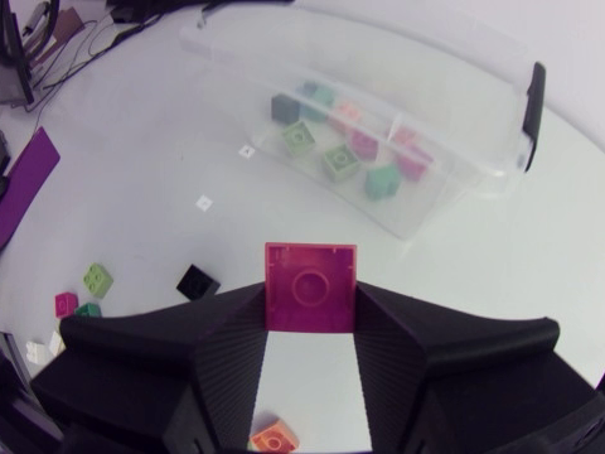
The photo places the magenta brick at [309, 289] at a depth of 9.8 cm.
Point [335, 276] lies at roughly 9.8 cm from the camera.
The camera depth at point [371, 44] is 27.0 cm.
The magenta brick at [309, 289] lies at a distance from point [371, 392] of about 4.1 cm.
